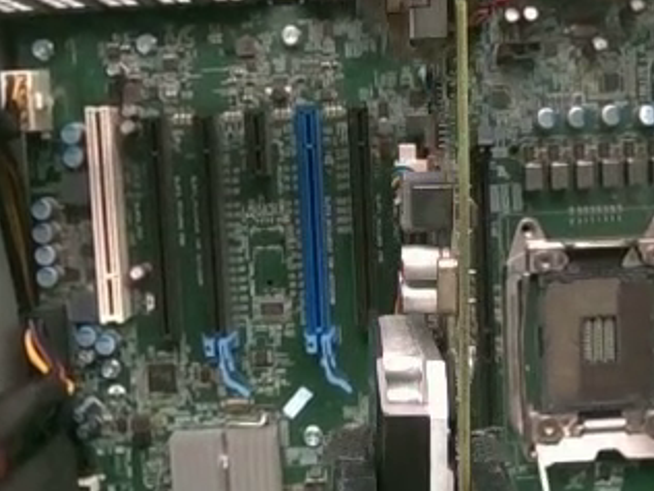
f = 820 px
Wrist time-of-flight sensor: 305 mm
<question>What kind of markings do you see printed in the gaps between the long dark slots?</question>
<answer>Small white printed lettering</answer>
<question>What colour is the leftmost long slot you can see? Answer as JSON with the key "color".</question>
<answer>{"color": "white"}</answer>
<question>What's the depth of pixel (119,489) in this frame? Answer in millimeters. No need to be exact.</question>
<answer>349</answer>
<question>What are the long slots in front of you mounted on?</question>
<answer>A green circuit board</answer>
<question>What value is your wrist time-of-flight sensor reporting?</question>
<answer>The wrist time-of-flight sensor reads 305 mm.</answer>
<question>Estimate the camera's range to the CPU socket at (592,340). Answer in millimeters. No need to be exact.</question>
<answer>335</answer>
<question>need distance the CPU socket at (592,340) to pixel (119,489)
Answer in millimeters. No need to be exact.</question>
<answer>207</answer>
